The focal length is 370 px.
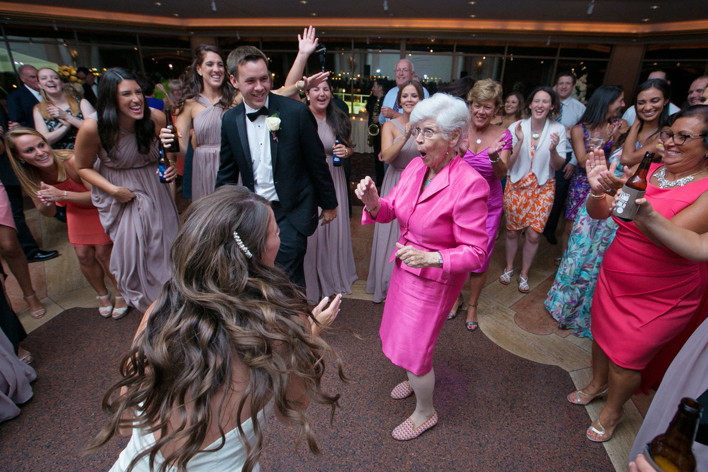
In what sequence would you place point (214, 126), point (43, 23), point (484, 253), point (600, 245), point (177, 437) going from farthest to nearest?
1. point (43, 23)
2. point (214, 126)
3. point (600, 245)
4. point (484, 253)
5. point (177, 437)

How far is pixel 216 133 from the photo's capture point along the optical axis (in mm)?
3356

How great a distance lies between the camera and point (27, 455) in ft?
6.81

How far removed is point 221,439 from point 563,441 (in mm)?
1926

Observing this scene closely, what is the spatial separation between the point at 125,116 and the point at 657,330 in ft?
12.1

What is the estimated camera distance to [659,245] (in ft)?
5.56

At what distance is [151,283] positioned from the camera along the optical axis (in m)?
3.28

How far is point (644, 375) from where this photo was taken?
7.81ft

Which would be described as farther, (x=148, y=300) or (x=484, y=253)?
(x=148, y=300)

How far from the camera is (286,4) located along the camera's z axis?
8.09 m

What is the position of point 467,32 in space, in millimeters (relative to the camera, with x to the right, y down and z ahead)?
(2839, -5084, 8876)

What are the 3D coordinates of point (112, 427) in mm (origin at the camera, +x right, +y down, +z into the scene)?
(-731, 582, 1165)

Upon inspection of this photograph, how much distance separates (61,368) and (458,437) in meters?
2.71

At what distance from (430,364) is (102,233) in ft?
9.42

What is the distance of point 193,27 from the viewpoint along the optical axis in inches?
404

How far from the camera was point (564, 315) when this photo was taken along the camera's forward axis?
303 cm

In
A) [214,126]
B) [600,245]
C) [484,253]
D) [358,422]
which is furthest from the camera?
[214,126]

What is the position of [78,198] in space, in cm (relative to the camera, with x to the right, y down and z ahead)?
(-216, -30, 297)

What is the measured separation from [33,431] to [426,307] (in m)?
2.35

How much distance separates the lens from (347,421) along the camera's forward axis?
7.32 feet

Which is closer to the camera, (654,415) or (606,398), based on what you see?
(654,415)

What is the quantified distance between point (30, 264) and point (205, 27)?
8.84 meters

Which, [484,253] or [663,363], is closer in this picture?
[484,253]
